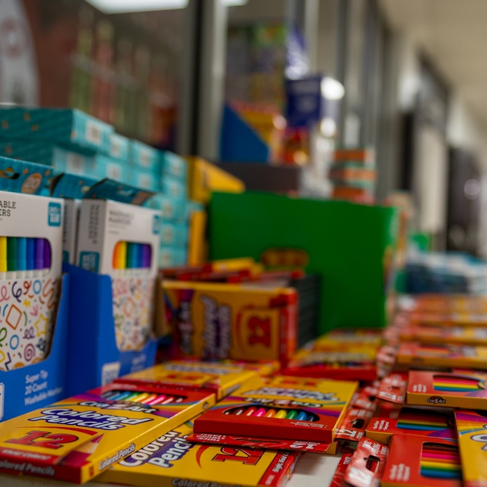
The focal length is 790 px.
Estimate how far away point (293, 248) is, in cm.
104.5
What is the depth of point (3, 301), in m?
0.578
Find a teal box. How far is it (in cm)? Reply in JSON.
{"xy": [28, 152], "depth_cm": 70.3}
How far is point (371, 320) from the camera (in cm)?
102.2
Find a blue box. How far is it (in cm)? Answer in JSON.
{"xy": [96, 334], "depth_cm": 64.6}
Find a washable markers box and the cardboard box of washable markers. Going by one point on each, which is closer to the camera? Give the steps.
Washable markers box: pixel (6, 246), depth ≈ 58.2 cm
Cardboard box of washable markers: pixel (112, 286), depth ≈ 67.2 cm
Comparison: 58.2 < 67.2
Closer: washable markers box
